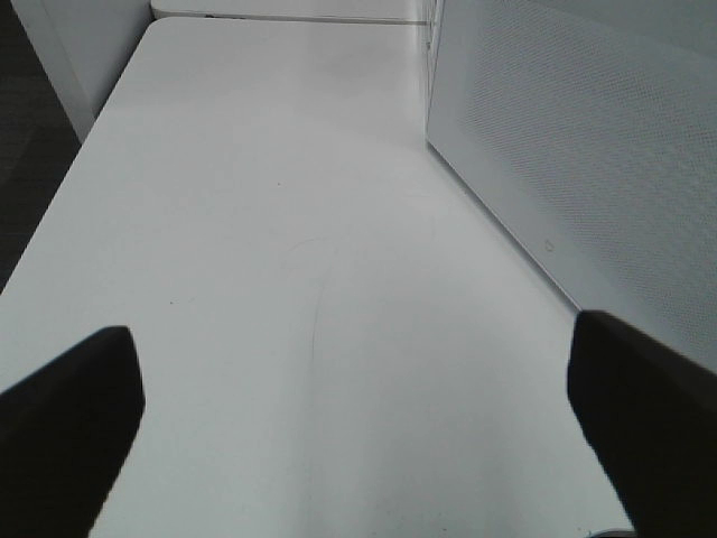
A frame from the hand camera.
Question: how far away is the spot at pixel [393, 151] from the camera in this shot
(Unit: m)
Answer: 0.550 m

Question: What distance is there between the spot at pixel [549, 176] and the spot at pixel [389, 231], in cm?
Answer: 14.6 cm

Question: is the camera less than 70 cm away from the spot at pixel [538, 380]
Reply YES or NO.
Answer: YES

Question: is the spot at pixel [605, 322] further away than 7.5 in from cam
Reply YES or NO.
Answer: NO

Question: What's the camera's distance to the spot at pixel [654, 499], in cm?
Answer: 9.4 cm

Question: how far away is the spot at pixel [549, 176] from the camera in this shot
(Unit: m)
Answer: 0.394 m

